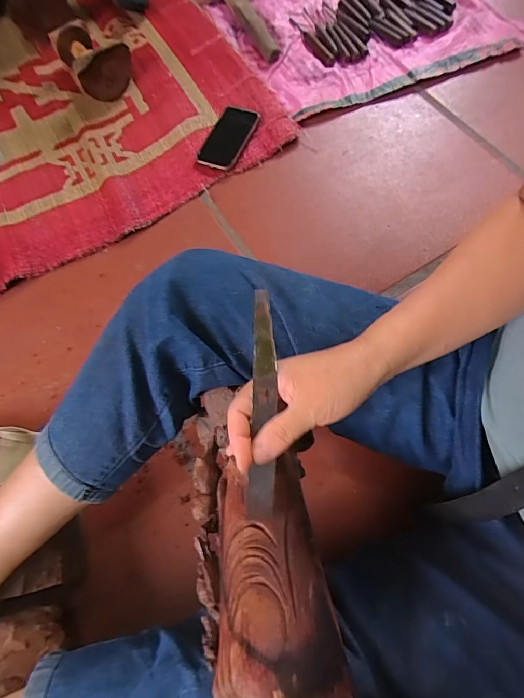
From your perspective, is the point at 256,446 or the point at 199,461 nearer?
the point at 256,446

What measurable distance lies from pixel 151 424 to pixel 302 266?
0.39 m

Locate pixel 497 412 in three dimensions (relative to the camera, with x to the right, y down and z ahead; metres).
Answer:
(0.194, 0.052, 0.324)

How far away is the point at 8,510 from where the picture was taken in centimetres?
36.1

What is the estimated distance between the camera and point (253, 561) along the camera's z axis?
0.29m

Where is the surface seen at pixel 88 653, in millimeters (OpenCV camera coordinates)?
(-160, 281, 363)

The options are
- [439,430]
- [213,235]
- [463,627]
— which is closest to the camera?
[463,627]

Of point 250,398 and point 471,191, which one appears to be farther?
point 471,191

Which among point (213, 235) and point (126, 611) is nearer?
point (126, 611)

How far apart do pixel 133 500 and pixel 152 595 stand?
0.370 ft

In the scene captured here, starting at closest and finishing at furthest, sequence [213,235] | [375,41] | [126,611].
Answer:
[126,611], [213,235], [375,41]

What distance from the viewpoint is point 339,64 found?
81.8cm

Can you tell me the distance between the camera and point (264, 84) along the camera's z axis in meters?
0.81

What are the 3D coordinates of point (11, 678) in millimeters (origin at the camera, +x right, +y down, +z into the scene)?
(-241, 316, 377)

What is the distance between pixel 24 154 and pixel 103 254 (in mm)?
315

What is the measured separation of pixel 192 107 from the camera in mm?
778

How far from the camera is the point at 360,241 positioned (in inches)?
26.45

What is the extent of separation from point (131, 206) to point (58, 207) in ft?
0.45

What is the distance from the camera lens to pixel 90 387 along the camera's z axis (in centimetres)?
36.6

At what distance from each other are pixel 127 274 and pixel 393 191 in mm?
493

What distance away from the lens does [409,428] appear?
14.73 inches

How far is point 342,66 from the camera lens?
2.682 feet

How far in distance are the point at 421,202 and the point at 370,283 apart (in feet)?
0.62
